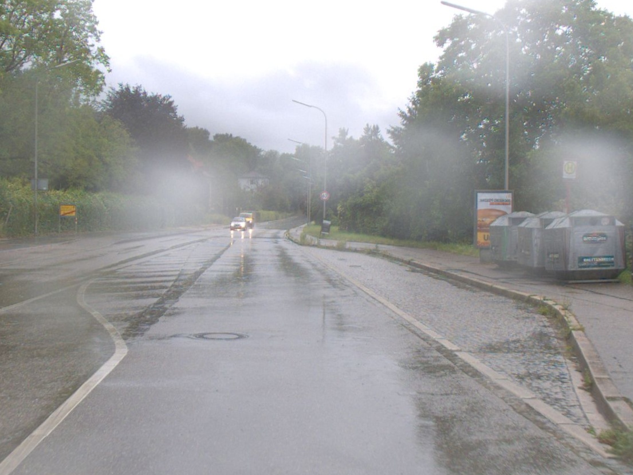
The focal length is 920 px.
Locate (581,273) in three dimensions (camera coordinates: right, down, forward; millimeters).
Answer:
(6218, 797, 22033)

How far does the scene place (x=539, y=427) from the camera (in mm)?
7219

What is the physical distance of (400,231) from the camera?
59301 mm

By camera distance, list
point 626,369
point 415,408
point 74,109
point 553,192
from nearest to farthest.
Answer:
point 415,408
point 626,369
point 553,192
point 74,109

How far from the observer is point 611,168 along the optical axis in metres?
32.9

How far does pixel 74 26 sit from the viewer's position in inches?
2658

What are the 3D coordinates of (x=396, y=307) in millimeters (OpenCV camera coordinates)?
(1404, 1177, 16442)

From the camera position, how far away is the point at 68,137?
63633mm

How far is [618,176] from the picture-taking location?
33071 millimetres

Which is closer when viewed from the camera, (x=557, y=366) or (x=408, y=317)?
(x=557, y=366)

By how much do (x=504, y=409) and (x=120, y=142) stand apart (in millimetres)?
71418

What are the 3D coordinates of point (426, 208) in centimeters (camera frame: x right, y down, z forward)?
(593, -149, 5029)

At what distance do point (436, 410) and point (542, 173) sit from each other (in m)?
36.3

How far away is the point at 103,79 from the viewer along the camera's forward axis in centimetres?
7213

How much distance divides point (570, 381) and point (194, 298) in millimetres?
8938

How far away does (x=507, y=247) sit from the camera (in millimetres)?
27036

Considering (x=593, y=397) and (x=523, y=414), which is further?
(x=593, y=397)

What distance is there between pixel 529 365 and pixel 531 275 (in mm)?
14625

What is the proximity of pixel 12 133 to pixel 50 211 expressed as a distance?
15.3 m

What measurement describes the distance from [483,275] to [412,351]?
45.9 ft

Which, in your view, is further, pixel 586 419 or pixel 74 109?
pixel 74 109

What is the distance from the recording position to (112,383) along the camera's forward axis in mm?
8361

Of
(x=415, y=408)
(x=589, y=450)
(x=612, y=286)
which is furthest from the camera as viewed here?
(x=612, y=286)
